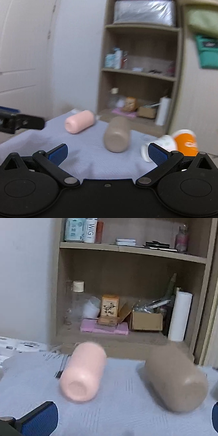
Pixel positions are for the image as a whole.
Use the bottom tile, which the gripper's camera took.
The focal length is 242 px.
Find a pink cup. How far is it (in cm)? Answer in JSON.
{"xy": [84, 375], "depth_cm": 33.5}
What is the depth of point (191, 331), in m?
0.817
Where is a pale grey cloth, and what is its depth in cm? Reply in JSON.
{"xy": [97, 425], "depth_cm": 31.6}
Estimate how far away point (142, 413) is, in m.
0.352
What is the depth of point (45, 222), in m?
0.909
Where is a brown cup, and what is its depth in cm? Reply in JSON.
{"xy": [176, 379], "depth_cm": 34.1}
